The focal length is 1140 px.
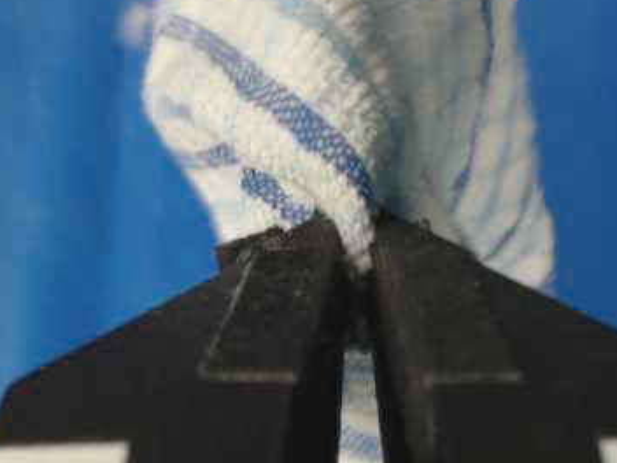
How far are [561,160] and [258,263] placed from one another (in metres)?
0.332

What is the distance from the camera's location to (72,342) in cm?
40.5

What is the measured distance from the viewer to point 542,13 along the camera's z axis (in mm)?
444

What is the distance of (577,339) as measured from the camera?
96mm

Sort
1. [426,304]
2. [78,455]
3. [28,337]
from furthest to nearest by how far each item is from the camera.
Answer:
1. [28,337]
2. [426,304]
3. [78,455]

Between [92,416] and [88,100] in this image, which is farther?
[88,100]

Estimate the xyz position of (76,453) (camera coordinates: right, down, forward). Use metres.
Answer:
(-0.016, 0.015, 0.080)

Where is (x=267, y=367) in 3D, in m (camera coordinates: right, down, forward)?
(-0.003, 0.011, 0.092)

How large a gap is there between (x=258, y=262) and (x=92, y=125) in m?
0.307

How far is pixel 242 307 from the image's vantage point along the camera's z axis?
10.7cm

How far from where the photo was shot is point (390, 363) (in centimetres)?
11.8

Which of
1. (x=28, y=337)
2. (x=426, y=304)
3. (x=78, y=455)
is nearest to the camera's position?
(x=78, y=455)

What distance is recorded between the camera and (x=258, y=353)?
95 millimetres

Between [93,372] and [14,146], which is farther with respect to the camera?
[14,146]

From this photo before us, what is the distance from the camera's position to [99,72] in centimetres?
42.0

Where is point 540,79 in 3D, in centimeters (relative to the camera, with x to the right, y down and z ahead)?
(9.0, -5.9, 44.0)

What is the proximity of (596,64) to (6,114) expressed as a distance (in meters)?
0.226

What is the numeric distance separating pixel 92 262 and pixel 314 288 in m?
0.307

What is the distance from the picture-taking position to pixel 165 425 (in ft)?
0.268

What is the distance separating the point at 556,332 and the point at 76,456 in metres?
0.042

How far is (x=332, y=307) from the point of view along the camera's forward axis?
12.2 cm

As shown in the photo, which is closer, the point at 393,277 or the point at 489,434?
the point at 489,434

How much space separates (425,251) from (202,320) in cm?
3.2
